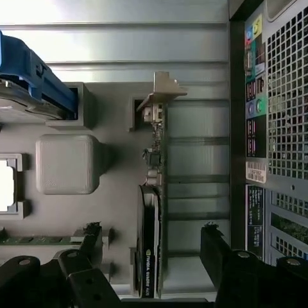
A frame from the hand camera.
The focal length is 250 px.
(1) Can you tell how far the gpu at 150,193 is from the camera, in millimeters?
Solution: 190 mm
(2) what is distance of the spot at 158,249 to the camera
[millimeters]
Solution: 185 mm
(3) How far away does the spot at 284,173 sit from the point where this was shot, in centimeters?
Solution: 20 cm
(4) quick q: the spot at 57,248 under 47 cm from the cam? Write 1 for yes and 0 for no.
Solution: 1
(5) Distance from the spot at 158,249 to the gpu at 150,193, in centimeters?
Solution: 4 cm
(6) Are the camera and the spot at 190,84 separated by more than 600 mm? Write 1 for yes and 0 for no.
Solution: 0
